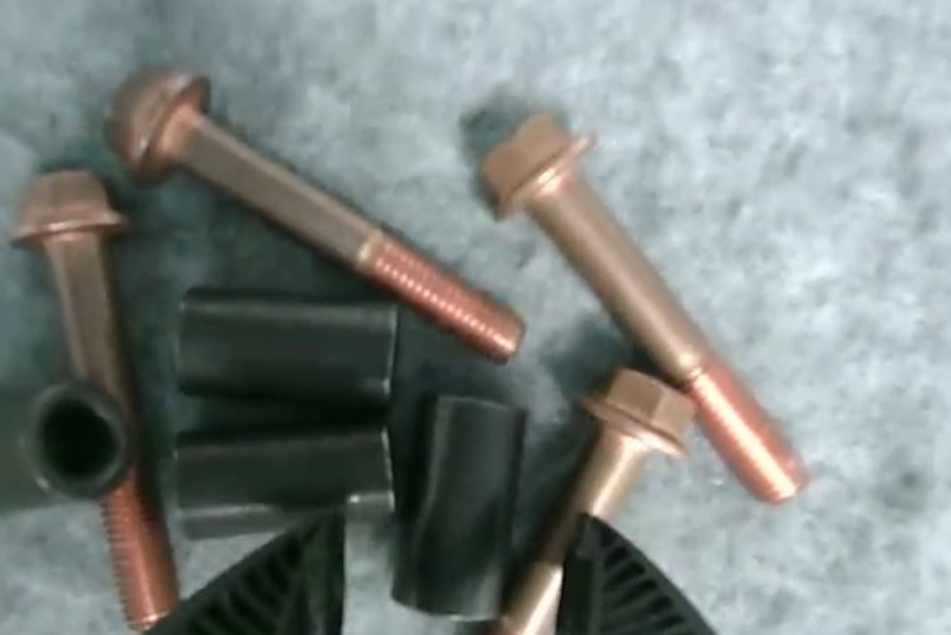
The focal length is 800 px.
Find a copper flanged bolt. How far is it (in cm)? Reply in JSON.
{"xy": [531, 172], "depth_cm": 12.1}
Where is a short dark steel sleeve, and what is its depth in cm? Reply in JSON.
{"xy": [453, 562], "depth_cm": 12.3}
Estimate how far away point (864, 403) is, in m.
0.134
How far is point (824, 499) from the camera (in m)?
0.134
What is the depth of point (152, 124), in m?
0.122
